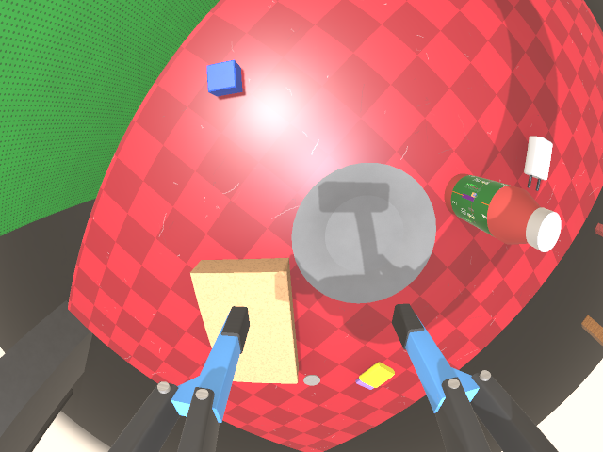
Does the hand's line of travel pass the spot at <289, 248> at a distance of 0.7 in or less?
Nope

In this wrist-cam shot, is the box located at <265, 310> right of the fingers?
Nope

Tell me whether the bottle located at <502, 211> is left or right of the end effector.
For the bottle located at <502, 211>, it's right.

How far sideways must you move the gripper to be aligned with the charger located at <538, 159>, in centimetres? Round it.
Should be 27 cm to the right.

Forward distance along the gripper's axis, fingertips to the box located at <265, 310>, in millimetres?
About 112 mm, forward only.

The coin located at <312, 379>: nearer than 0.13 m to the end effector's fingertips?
Nope

